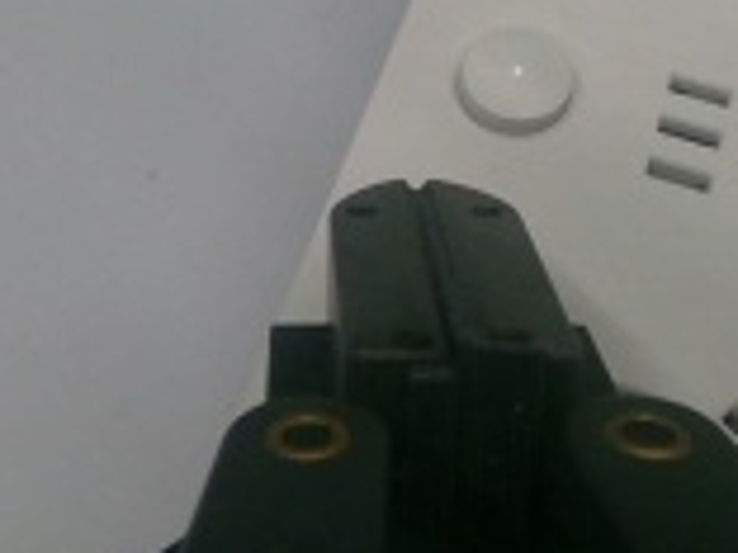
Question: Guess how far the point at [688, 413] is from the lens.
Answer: About 2.9 in.

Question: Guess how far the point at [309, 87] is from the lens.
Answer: About 6.6 in.

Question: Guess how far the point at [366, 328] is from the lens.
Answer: About 3.0 in.

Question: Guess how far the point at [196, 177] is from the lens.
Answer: About 6.3 in.

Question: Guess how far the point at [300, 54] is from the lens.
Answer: About 6.7 in.

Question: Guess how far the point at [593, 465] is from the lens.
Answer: About 2.7 in.

